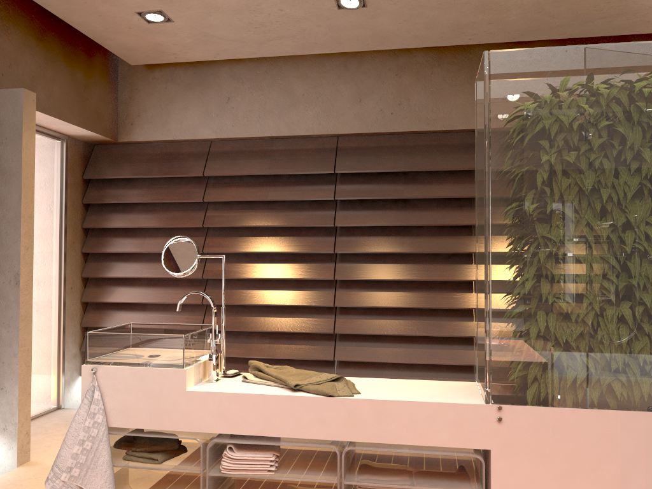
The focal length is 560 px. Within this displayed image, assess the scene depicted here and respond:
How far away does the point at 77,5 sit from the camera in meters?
3.14

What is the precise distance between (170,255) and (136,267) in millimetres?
1956

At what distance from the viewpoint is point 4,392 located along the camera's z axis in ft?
9.76

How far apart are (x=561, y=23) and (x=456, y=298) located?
183 centimetres

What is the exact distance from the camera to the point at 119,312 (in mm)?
4319

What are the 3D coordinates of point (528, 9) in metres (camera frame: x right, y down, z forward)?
(1.13, -1.32, 3.17)

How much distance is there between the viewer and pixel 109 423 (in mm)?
2138

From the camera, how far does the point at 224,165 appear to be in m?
4.19

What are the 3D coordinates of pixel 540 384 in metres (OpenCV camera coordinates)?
(0.71, 0.46, 1.87)

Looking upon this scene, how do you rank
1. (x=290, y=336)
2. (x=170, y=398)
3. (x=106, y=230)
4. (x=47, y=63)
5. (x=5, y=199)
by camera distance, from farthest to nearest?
(x=106, y=230)
(x=290, y=336)
(x=47, y=63)
(x=5, y=199)
(x=170, y=398)

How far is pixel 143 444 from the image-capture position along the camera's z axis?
2.23 meters

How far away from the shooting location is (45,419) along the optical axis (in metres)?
3.83

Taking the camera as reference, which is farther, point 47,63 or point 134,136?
point 134,136

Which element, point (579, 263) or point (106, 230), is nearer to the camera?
point (579, 263)

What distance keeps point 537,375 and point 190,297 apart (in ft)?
9.44

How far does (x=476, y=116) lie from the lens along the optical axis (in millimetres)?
2203

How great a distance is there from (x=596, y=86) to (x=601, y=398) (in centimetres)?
102

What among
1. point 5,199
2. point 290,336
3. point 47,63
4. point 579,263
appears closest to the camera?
point 579,263

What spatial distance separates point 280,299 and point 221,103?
154 cm

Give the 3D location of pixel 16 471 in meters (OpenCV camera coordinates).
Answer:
(-1.59, 1.17, 2.90)

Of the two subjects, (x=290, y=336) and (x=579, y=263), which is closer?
(x=579, y=263)

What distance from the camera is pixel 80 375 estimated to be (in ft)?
14.1

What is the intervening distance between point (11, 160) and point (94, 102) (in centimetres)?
122
